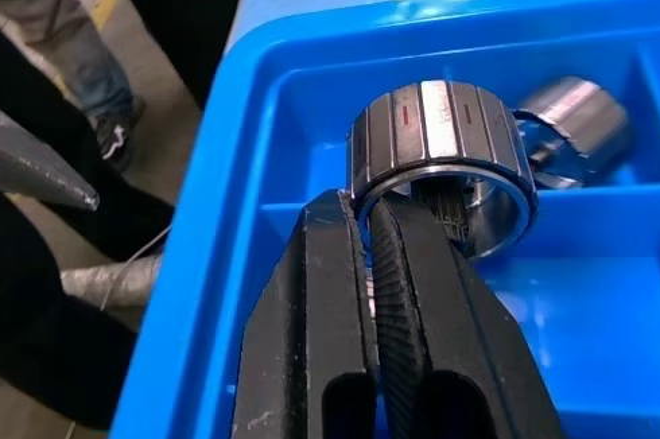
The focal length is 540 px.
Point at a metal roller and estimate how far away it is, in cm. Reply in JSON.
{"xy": [575, 128], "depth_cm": 14.0}
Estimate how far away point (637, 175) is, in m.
0.147
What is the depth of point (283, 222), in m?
0.147
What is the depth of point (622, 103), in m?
0.155
